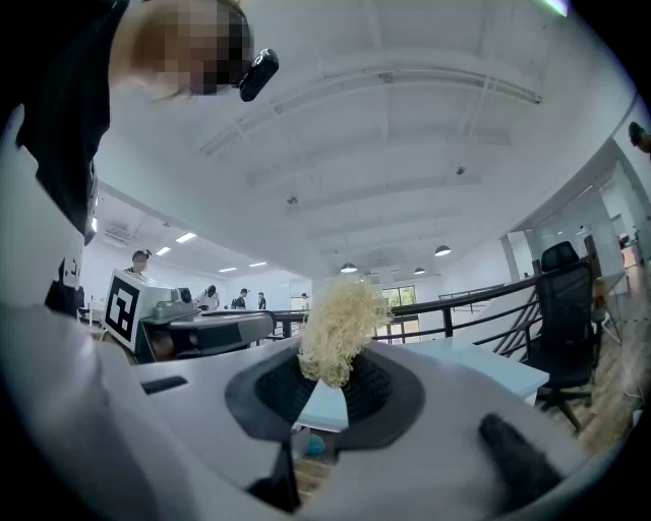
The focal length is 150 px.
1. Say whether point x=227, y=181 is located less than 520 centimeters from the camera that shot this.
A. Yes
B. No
A
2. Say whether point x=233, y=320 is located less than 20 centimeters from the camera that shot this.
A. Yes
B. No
A
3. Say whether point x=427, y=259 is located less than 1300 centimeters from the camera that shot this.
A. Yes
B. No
A
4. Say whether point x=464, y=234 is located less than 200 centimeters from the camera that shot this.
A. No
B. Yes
A
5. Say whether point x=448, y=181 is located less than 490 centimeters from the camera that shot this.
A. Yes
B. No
A
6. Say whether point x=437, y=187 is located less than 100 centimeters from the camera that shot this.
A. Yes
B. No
B
